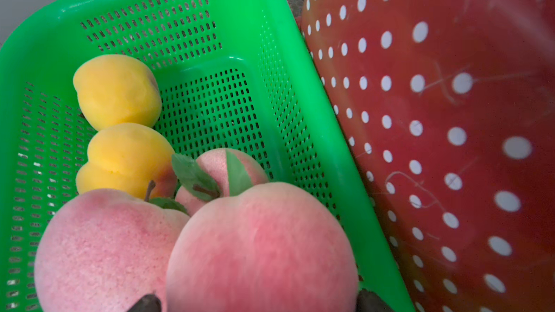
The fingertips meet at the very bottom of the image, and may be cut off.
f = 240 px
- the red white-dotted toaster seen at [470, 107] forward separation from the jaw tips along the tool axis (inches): 0.6
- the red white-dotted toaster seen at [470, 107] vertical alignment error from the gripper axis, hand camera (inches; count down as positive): -2.8
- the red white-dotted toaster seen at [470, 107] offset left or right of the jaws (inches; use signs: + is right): 2.7
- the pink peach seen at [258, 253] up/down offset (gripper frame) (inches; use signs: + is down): -1.1
